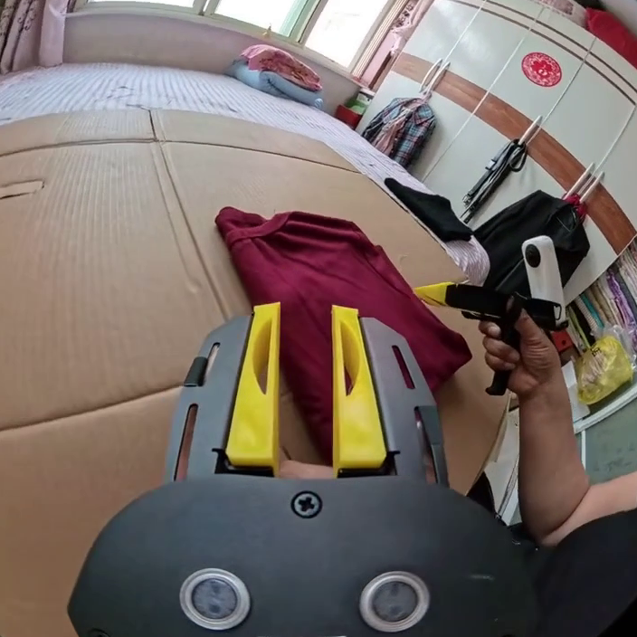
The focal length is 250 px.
**Question:** How far from the camera would you say the point at (381, 94) is (cm)? A rough figure will do.
**Answer:** 246

**Question:** How far are the point at (502, 180) and the point at (116, 314) from each other (cm)? A rough figure will do.
**Answer:** 287

**Question:** Estimate how far from the lens the point at (230, 277) is. I need it in cm. A rough figure will do.
**Answer:** 33

**Question:** How far is the point at (116, 314) from me, looking through this camera (cm)? A rough figure will do.
**Answer:** 23

**Question:** What's the range from the camera to the point at (502, 180) (cm)? A rough figure will do.
**Answer:** 185

**Question:** Which would the camera see as farther away: the point at (319, 345) or the point at (447, 236)?
**Answer:** point at (447, 236)

